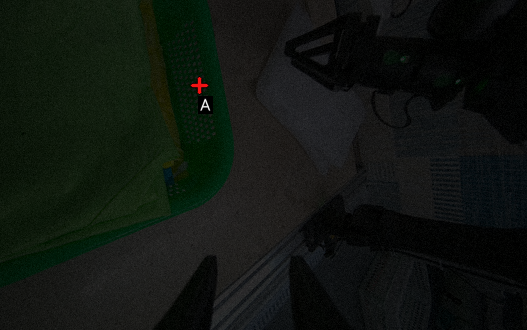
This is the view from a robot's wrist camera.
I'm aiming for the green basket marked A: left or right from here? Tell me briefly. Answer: Left, judging by the image.
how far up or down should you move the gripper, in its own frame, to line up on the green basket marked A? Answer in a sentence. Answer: It's 0.061 meters up.
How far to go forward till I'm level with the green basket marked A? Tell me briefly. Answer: Close to 0.190 meters.
